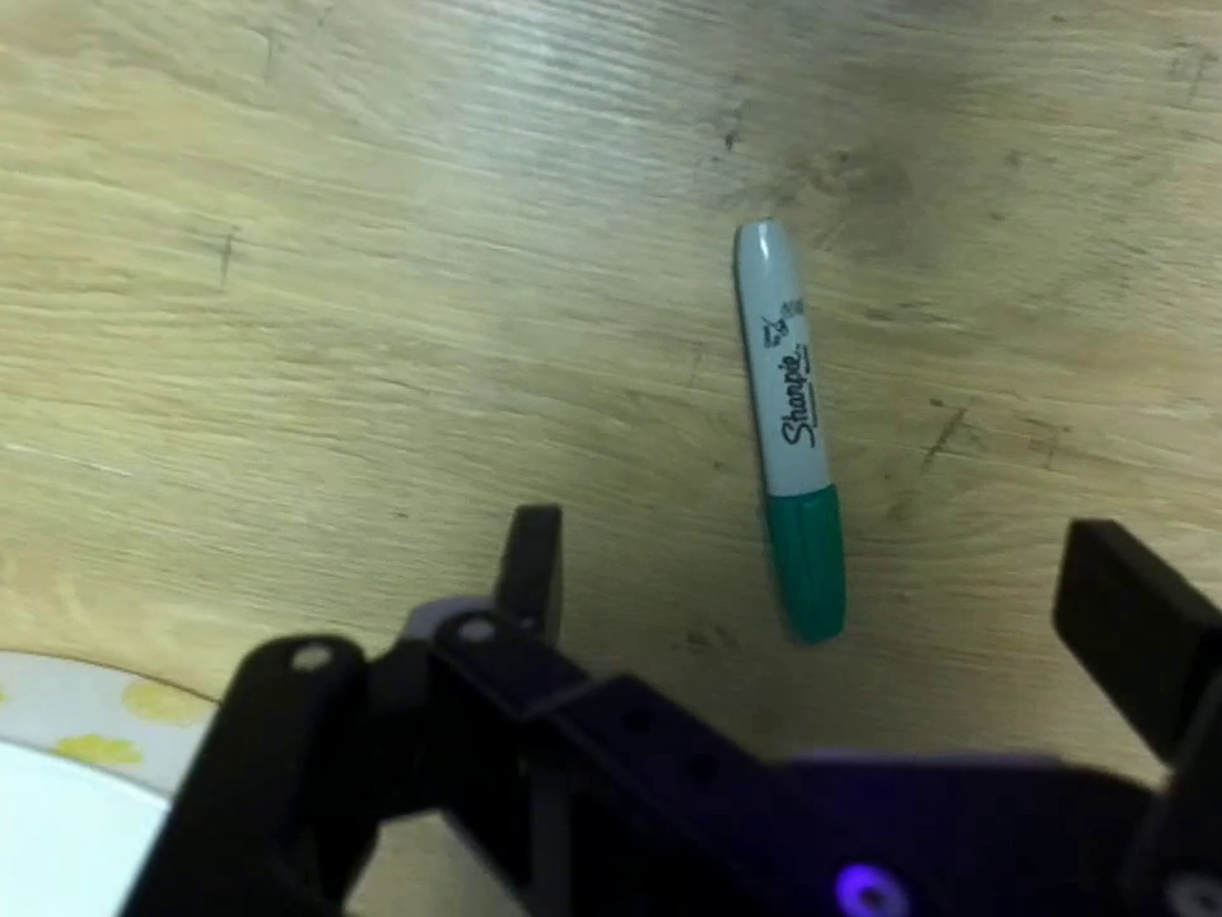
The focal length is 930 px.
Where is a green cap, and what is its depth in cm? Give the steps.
Position in the image: (805, 517)
Edge pixels: (777, 571), (844, 560)
Size in pixels = sqrt((844 - 777)**2 + (571 - 560)**2) = 68 px
Actual size ~ 2.2 cm
Depth = focal length * actual size / size in pixels = 930 * 2.2 / 68 = 30.1 cm
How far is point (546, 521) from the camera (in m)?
0.153
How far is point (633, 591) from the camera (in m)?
0.320
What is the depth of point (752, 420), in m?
0.308
